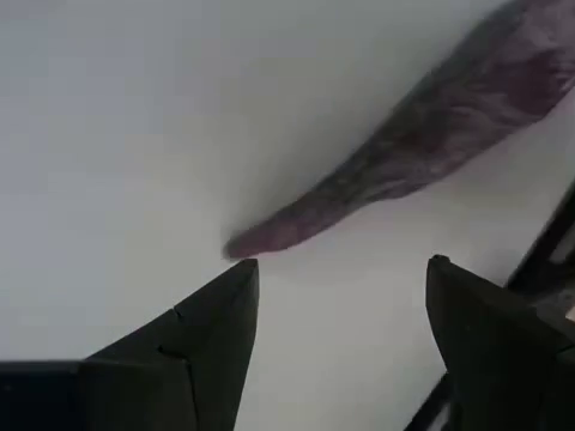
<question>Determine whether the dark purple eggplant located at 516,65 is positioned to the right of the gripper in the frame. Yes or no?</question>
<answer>yes</answer>
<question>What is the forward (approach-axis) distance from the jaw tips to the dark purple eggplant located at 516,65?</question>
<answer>50 mm</answer>
